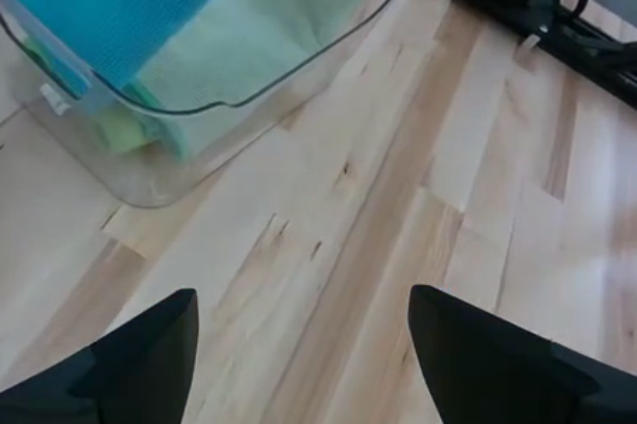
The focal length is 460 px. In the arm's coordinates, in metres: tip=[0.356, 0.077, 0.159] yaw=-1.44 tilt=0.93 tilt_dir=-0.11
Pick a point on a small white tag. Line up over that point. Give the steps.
Small white tag: at (54, 99)
Where the gripper would land: (184, 416)
Gap right in the picture ≈ -0.107 m
Gap up in the picture ≈ 0.193 m
Picture right, in the arm's axes = (cos(yaw), sin(yaw)) = (cos(-1.44), sin(-1.44)) = (0.130, -0.991)
Picture up, in the arm's axes = (-sin(yaw), cos(yaw)) = (0.991, 0.130)
Move = gap right × picture right + gap up × picture up = -0.107 × (0.130, -0.991) + 0.193 × (0.991, 0.130) = (0.177, 0.131) m
Target = tip + move = (0.356, 0.077) + (0.177, 0.131) = (0.533, 0.208) m
Length of the move = √(0.177² + 0.131²) = 0.220 m
Lined up to begin with (within 0.02 m)? 0.220 ≥ 0.02, so no
